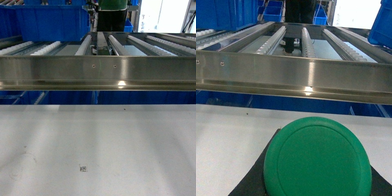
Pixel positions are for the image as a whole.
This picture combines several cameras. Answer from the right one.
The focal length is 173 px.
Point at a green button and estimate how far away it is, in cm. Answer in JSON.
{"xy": [317, 153], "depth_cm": 6.5}
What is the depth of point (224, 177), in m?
0.322
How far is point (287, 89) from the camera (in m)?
0.413
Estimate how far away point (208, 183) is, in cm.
31.3
